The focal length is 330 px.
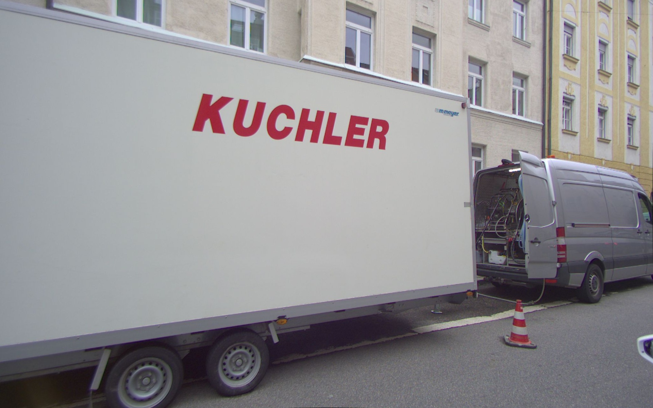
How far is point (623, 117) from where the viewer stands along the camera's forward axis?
70.3ft

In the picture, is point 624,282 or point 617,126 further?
point 617,126

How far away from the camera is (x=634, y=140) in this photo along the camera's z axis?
862 inches

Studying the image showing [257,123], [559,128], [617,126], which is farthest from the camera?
[617,126]

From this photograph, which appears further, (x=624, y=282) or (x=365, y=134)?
(x=624, y=282)

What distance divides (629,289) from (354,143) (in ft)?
23.5

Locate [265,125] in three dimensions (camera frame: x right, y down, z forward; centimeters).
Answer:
(-57, -69, 300)

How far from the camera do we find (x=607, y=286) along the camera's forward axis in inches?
282

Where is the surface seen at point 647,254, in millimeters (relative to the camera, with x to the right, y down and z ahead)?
(7185, 1042, 7553)

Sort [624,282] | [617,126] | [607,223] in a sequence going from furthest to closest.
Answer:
1. [617,126]
2. [624,282]
3. [607,223]

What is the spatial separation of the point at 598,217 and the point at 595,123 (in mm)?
17797

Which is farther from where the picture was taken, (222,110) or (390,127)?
(390,127)

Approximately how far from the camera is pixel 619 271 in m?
6.73

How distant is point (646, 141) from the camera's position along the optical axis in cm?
2270

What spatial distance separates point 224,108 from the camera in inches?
112

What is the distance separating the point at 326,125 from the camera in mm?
3297

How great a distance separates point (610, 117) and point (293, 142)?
81.5ft

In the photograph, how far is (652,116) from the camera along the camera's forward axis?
23.1 m

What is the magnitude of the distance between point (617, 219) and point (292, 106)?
7.44m

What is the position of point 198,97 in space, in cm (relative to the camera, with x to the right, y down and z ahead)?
(-107, -86, 274)

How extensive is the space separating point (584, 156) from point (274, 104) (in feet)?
71.1

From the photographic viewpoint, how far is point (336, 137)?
3333 millimetres

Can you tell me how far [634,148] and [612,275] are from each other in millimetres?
21286
